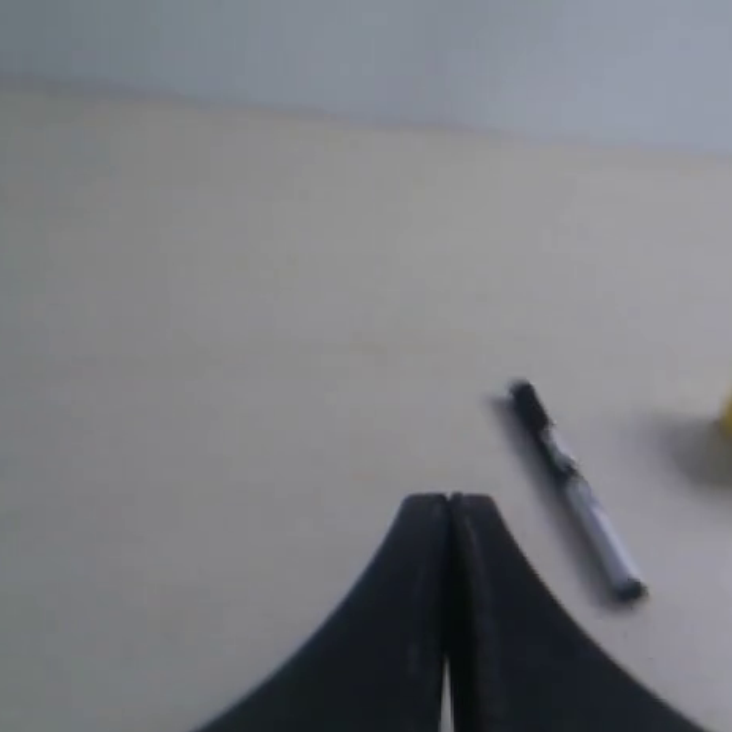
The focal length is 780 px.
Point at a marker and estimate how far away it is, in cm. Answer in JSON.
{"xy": [625, 581], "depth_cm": 41.4}
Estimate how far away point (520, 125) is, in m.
0.760
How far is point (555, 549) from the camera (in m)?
0.424
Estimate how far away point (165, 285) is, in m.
0.487
